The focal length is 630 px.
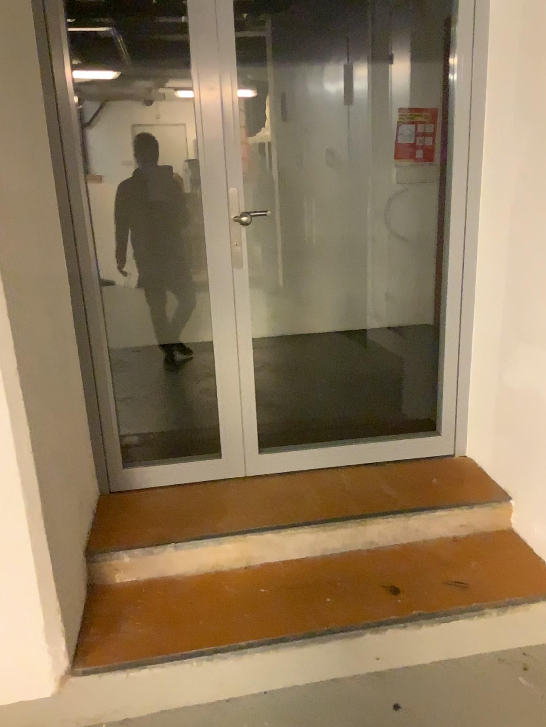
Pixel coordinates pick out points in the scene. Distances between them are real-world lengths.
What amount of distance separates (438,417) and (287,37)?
9.32ft

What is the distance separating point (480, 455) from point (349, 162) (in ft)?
8.63

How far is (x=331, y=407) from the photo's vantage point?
3.24m

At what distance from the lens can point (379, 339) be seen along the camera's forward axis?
15.8ft

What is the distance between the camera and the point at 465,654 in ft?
6.51

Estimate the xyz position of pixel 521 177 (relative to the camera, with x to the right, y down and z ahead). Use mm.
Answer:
(819, -615, 2069)

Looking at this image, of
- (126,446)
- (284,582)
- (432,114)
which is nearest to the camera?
(284,582)

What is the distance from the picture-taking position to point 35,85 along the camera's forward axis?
1.95 meters

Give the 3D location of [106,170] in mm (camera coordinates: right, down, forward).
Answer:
(-602, -695, 2262)

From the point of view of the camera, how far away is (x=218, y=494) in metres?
2.48

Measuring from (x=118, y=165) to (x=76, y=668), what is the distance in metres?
1.66

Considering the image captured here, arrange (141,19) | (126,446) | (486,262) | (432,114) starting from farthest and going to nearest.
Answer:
(432,114) > (141,19) > (126,446) > (486,262)

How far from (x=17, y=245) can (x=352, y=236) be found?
10.9 ft

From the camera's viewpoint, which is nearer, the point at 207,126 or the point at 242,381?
the point at 207,126

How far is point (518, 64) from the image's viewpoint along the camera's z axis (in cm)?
201

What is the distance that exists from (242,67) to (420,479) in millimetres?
3020

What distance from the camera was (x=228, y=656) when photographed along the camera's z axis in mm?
1862

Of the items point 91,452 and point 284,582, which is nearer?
point 284,582

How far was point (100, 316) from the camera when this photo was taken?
2.31m

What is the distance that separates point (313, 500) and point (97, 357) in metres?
0.97

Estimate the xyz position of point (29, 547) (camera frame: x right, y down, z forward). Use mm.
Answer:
(-628, 474, 1626)

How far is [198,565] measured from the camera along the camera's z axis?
7.16 feet
